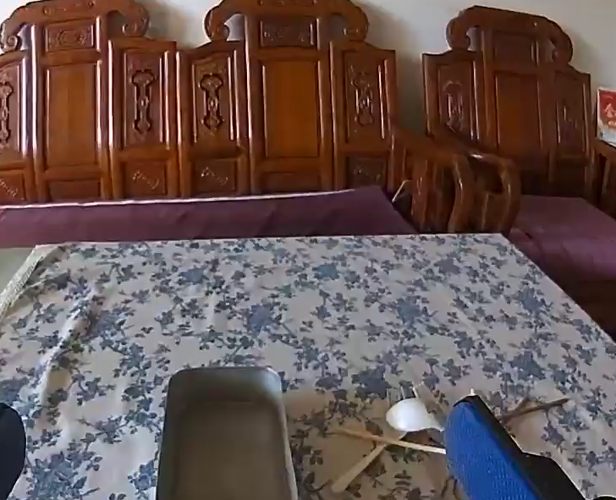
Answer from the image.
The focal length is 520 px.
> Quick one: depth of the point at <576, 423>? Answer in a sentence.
It's roughly 1.9 feet from the lens.
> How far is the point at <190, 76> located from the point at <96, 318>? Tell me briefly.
3.5 feet or so.
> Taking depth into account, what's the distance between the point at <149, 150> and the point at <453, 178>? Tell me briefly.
About 3.1 feet, straight-line.
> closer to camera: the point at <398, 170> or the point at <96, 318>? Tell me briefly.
The point at <96, 318>, I think.
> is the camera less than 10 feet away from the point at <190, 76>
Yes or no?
yes
